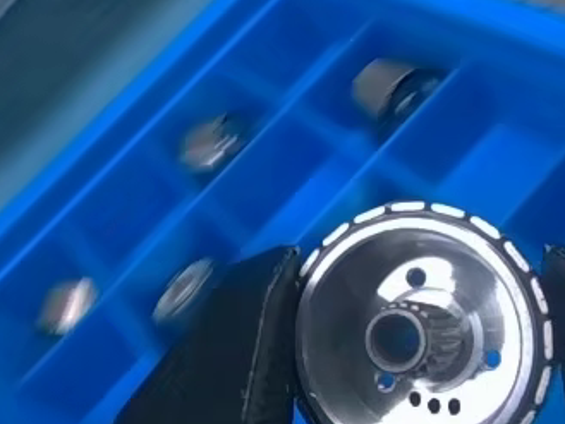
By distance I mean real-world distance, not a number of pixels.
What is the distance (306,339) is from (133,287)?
18.2cm

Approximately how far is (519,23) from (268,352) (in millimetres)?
174

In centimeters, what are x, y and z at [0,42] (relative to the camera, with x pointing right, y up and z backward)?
(-24.0, 14.6, -59.8)

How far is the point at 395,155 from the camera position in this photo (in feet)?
0.776

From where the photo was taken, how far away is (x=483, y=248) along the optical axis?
96 millimetres

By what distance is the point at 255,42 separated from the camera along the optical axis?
12.56 inches

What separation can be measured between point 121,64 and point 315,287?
400mm

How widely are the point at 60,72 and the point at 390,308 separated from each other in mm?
460

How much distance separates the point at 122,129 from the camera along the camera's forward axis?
1.031ft

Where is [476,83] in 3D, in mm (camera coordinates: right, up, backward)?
(71, 47, -240)

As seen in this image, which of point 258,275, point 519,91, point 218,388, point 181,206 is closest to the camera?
point 218,388

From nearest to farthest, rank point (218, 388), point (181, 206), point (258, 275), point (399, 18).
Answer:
1. point (218, 388)
2. point (258, 275)
3. point (399, 18)
4. point (181, 206)

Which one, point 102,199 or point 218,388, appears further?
point 102,199

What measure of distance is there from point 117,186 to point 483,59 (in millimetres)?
174

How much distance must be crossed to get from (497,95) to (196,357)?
0.196m

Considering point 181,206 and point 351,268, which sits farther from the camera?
point 181,206

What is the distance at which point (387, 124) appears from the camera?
0.260 meters

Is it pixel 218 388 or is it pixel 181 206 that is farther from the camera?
pixel 181 206

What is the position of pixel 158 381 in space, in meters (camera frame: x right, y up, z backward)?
(-0.013, -0.018, -0.073)

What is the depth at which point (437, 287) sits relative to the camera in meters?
0.099

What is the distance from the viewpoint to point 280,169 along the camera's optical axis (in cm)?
27.9

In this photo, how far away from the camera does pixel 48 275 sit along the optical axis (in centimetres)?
30.8

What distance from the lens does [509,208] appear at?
22.3 centimetres
